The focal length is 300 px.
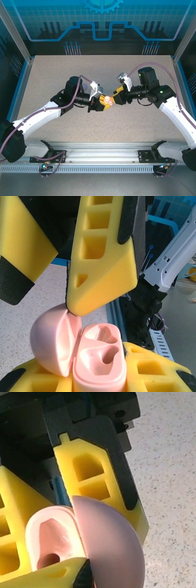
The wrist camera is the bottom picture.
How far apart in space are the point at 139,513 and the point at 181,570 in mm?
283

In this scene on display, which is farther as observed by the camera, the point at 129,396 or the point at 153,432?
the point at 153,432

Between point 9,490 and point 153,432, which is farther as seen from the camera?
point 153,432

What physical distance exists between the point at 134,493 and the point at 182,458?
348 mm

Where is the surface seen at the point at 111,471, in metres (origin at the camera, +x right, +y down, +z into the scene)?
(0.005, -0.007, 0.119)

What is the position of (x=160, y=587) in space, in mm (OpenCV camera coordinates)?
(78, 120, 377)

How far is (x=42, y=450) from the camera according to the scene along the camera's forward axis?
161mm

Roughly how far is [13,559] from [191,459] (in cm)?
35.2

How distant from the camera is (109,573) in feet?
0.317

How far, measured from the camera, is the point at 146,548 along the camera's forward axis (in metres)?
0.411

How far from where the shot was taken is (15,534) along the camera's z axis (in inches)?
4.88

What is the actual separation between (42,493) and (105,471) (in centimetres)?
4.9

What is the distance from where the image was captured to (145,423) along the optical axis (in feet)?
1.683

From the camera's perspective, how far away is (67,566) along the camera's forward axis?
0.284ft

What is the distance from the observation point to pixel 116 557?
97 mm

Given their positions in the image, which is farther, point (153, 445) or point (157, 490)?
point (153, 445)

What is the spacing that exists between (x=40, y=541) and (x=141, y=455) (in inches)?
15.13

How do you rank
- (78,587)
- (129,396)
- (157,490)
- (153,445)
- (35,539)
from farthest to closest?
(153,445) → (157,490) → (129,396) → (35,539) → (78,587)

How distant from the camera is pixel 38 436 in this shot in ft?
0.491

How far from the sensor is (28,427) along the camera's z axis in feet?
0.468

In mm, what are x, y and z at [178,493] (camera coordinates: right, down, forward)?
(114, 5, 420)

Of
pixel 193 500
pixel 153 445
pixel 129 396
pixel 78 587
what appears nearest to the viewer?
pixel 78 587

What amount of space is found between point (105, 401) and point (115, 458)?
4.1cm
